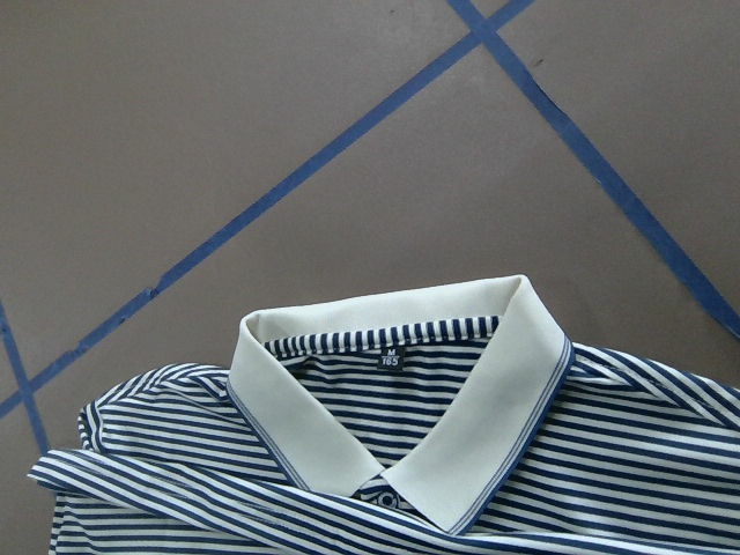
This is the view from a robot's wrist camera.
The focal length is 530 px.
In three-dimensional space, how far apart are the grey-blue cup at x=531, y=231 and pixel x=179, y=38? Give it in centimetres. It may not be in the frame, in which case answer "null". null
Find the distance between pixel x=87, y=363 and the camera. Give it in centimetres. 36.6 centimetres
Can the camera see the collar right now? Yes
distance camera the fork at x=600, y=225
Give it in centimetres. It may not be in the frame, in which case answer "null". null
